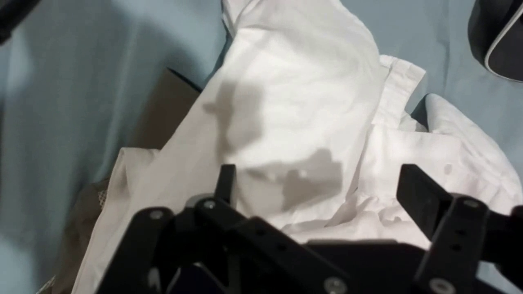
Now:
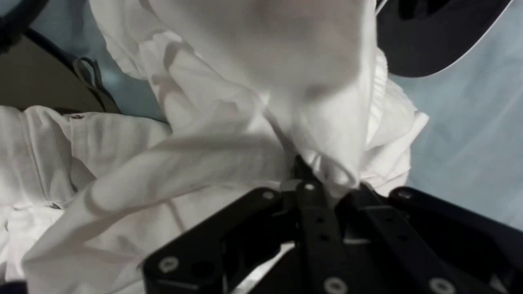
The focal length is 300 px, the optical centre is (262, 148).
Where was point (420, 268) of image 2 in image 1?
on the gripper
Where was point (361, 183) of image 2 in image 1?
on the gripper
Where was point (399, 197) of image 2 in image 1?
on the gripper
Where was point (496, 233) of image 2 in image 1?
on the gripper
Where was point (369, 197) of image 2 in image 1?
on the gripper
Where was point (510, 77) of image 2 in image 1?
out of view
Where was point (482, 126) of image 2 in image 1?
out of view
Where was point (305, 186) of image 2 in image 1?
on the gripper
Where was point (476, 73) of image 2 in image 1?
out of view
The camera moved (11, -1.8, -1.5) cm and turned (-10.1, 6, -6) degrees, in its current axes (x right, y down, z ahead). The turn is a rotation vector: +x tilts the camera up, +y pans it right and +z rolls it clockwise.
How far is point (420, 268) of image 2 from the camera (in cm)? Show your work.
Same point in image 1: it moves with the camera, so can't triangulate
Estimated depth ≈ 7.5 cm
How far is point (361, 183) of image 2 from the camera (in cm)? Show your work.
Same point in image 1: it moves with the camera, so can't triangulate
Estimated depth ≈ 13.6 cm
